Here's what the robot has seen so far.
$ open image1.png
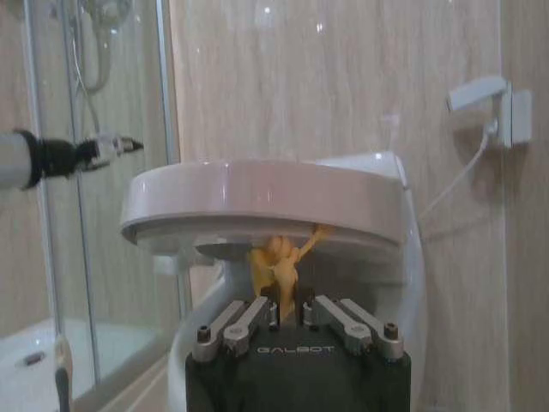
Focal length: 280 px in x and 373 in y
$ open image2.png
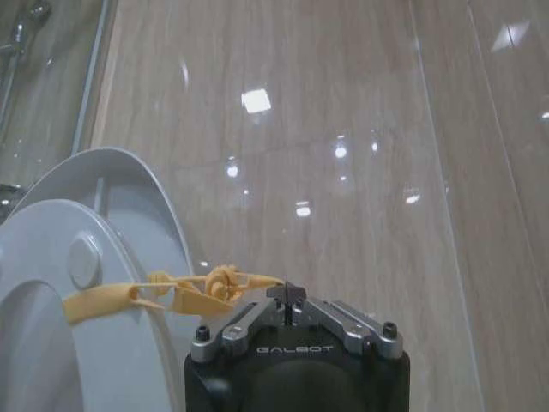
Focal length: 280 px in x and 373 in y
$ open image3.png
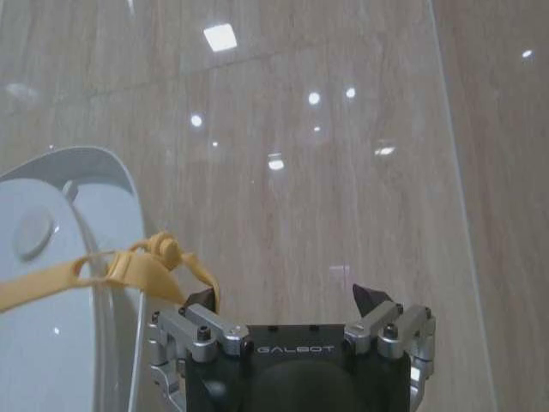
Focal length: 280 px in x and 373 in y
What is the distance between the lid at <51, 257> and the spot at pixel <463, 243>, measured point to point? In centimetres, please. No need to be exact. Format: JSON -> {"value_cm": 46}
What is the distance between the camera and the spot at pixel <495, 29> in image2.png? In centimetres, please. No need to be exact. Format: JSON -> {"value_cm": 34}
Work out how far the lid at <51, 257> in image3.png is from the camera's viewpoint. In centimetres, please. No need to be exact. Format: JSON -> {"value_cm": 20}
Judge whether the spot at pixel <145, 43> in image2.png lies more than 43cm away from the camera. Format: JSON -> {"value": true}
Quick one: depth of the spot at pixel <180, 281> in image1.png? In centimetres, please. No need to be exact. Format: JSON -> {"value_cm": 105}
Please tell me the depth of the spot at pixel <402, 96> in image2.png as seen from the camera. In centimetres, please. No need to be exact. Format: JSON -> {"value_cm": 67}
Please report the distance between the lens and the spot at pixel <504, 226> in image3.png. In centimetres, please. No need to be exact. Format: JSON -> {"value_cm": 30}
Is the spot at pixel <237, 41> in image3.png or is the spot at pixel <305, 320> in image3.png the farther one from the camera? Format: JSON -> {"value": "spot at pixel <237, 41> in image3.png"}
